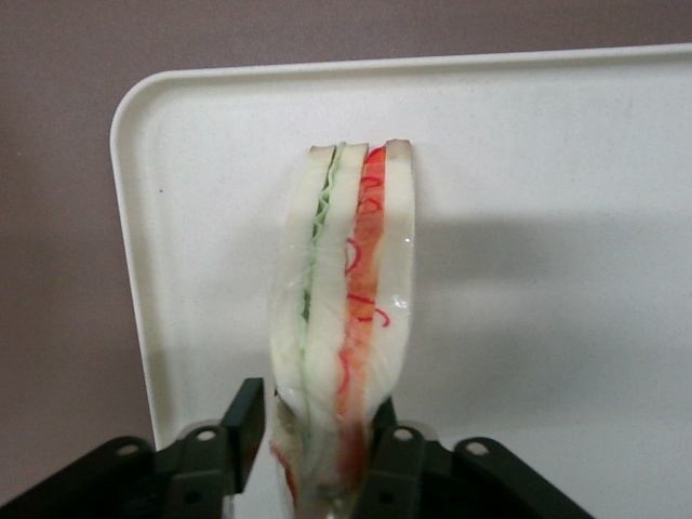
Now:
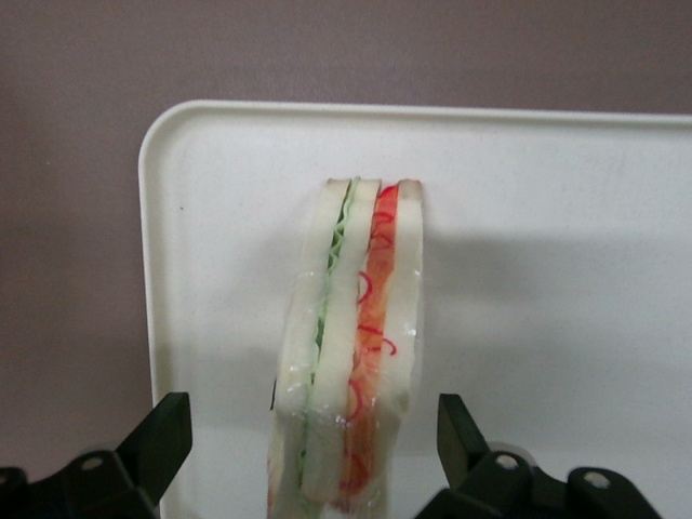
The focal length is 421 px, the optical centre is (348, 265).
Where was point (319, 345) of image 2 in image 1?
[306, 318]
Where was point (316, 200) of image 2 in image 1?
[300, 171]
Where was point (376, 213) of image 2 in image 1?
[364, 178]
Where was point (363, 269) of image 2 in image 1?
[351, 236]
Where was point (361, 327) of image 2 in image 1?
[351, 296]
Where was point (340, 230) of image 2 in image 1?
[325, 198]
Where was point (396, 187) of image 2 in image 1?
[383, 149]
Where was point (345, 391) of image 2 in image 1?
[336, 365]
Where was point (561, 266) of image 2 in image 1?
[569, 223]
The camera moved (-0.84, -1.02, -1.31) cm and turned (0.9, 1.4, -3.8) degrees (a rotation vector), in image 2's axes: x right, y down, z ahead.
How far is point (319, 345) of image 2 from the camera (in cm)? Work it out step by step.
In image 1: (306, 318)
Lens distortion: small
With the camera's turn undone = (306, 318) rotated by (-0.9, -1.4, 3.8) degrees = (292, 322)
Shift in x = 292 - 319 = -27 px
Pixels from centre = 292 - 348 = -56 px
Depth = (focal length × move right - pixels from centre × move ahead) / shift = (421 × (-0.84) - (-56) × (-1.31)) / (-27) = (-353.64 - 73.36) / (-27) = -427 / (-27) = 15.8 cm
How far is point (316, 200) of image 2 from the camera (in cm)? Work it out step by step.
In image 1: (300, 171)
Lens distortion: small
With the camera's turn undone = (300, 171) rotated by (-0.9, -1.4, 3.8) degrees = (296, 174)
Shift in y = 174 - 200 = -26 px
Pixels from centre = 174 - 265 = -91 px
Depth = (focal length × move down - pixels from centre × move ahead) / shift = (421 × (-1.02) - (-91) × (-1.31)) / (-26) = (-429.42 - 119.21) / (-26) = -548.63 / (-26) = 21.1 cm
